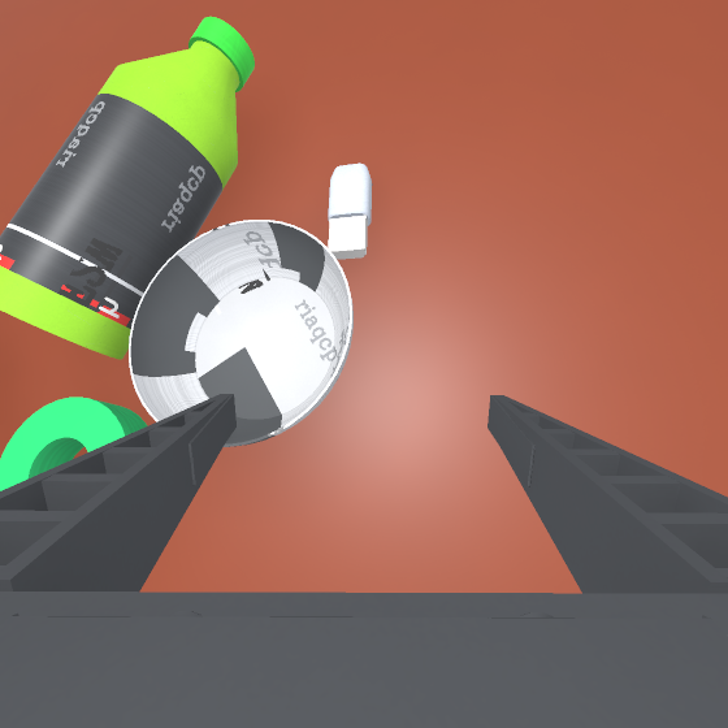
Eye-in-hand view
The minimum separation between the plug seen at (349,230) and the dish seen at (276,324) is 1.1 centimetres.
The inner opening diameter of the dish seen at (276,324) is 9.6 centimetres.
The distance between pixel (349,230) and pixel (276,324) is 5.6 centimetres.
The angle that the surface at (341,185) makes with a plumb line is 88 degrees.
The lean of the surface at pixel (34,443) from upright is 90 degrees.
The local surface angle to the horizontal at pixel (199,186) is 89 degrees.
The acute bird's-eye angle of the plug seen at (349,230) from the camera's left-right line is 88 degrees.
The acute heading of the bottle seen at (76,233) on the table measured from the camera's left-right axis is 64 degrees.
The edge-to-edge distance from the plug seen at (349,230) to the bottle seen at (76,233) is 4.9 centimetres.
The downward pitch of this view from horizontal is 70 degrees.
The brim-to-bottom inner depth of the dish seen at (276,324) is 2.6 centimetres.
